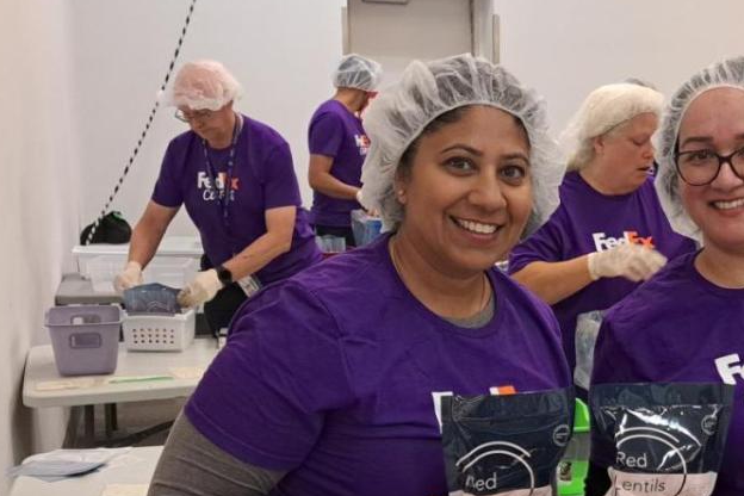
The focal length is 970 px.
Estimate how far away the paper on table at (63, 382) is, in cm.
291.2
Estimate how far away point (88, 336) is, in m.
2.98
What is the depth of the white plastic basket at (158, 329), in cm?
332.4
